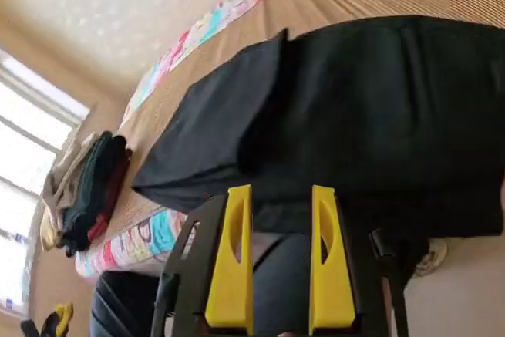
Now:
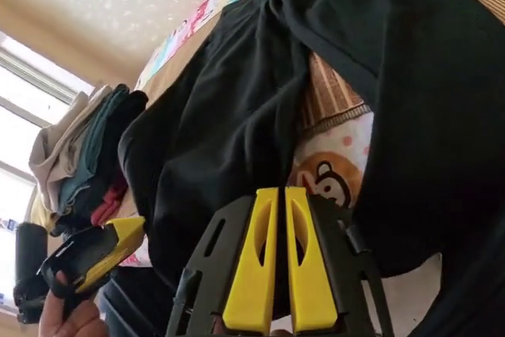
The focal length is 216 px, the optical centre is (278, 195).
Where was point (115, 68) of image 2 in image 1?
[108, 91]
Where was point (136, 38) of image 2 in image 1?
[126, 64]
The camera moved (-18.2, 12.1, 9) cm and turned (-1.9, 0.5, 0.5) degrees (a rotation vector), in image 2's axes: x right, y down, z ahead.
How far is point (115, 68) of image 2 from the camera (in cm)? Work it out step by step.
Match in image 1: (108, 91)
Lens distortion: too large to triangulate
Depth ≈ 146.3 cm
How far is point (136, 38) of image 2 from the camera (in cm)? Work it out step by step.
Match in image 1: (126, 64)
Lens distortion: too large to triangulate
Depth ≈ 129.0 cm
